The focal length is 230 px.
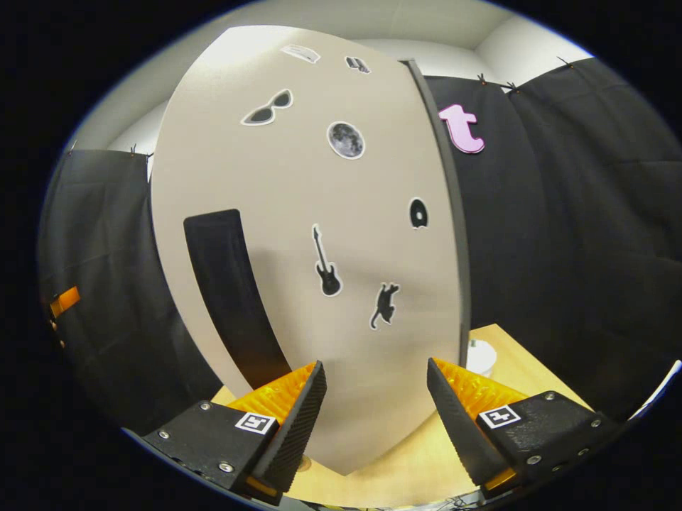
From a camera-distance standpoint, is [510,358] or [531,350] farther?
[531,350]

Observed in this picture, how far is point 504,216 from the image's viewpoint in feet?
0.98

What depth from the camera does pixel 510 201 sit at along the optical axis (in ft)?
0.96

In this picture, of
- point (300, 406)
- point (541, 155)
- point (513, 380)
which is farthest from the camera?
point (541, 155)

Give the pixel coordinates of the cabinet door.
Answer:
[312, 234]

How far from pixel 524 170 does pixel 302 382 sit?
456mm

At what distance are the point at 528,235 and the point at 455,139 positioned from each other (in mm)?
230

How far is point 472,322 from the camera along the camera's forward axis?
0.34 m

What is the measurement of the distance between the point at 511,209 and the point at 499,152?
0.12 meters

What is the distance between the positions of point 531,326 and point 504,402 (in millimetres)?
419

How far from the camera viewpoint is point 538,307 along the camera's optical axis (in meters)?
0.31

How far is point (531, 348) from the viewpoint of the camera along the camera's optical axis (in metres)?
0.32

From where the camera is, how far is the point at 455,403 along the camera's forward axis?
7.0cm

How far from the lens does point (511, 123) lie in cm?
25.9

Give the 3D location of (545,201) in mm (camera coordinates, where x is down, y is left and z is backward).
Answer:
(-117, -364, -272)

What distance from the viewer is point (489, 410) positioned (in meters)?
0.05

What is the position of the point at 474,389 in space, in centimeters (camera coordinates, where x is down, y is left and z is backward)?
(7.3, -6.1, -7.5)
